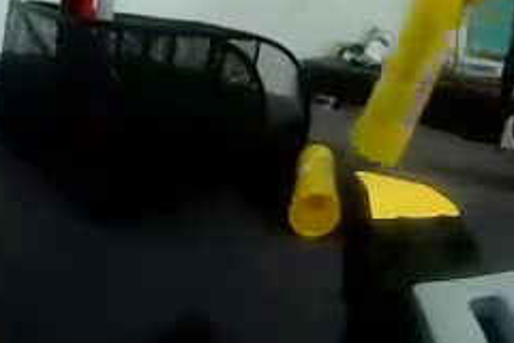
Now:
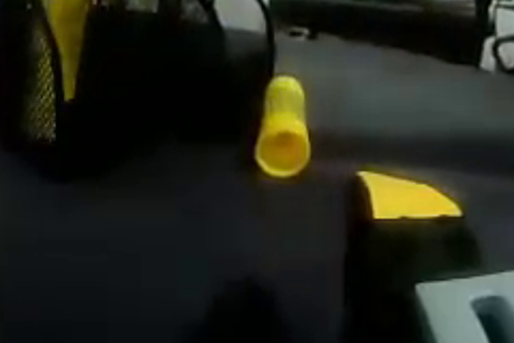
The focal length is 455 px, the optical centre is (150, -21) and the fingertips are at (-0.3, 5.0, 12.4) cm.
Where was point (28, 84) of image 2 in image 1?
[78, 125]
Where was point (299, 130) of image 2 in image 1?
[330, 193]
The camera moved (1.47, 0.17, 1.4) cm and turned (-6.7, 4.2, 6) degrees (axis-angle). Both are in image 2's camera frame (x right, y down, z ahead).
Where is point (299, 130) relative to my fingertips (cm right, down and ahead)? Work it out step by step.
Same point in image 1: (330, 193)
Lens distortion: too large to triangulate
Estimated depth ≈ 22.5 cm
Right of the camera ≈ 8.0 cm
Down from the camera ≈ 8.1 cm
Offset = (right, down, depth) - fingertips = (8.0, 8.1, 22.5) - (-0.3, 5.0, 12.4) = (8.3, 3.1, 10.1) cm
If I closed now, would that point be between the fingertips? no
